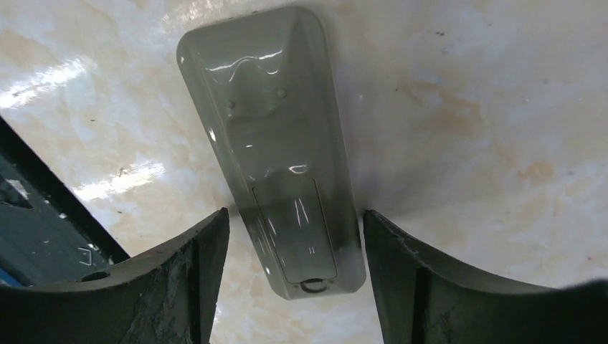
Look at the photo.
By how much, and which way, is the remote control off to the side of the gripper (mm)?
About 6 mm left.
